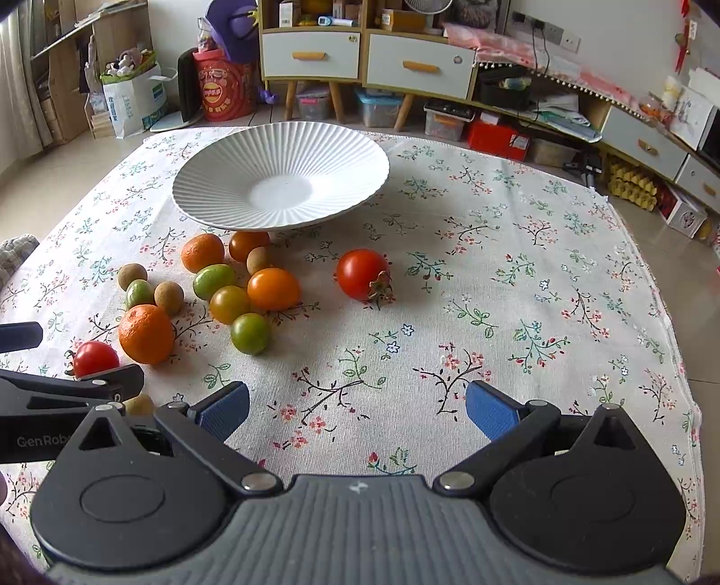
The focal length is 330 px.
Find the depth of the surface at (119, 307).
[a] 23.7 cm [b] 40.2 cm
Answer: a
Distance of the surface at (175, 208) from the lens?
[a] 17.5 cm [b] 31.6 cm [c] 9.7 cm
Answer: b
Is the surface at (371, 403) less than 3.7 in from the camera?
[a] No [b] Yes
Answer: a
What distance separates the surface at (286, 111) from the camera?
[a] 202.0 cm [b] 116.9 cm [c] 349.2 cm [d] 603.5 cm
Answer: b
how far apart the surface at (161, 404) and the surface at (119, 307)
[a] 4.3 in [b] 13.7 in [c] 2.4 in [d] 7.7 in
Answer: a
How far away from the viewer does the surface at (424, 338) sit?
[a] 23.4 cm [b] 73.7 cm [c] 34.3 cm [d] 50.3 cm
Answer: a
